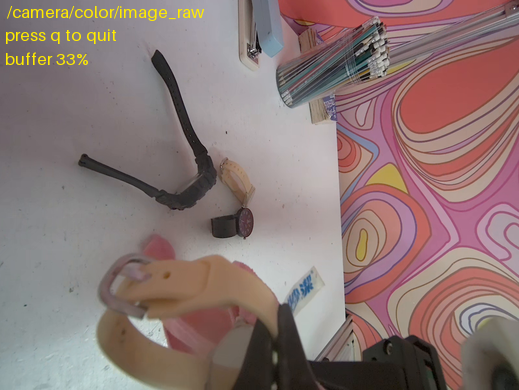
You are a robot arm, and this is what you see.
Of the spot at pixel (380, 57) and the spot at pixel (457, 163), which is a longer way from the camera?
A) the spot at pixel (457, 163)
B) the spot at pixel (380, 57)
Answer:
A
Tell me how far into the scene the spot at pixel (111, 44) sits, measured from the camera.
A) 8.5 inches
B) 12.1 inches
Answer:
A
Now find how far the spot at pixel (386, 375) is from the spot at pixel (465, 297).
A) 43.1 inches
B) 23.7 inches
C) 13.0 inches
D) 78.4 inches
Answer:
B
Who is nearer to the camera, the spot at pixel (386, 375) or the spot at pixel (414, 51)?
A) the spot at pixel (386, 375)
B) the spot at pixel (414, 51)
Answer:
A
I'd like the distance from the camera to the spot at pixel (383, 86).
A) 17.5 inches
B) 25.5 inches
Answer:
B
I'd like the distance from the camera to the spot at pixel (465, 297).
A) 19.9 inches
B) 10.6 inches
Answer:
A
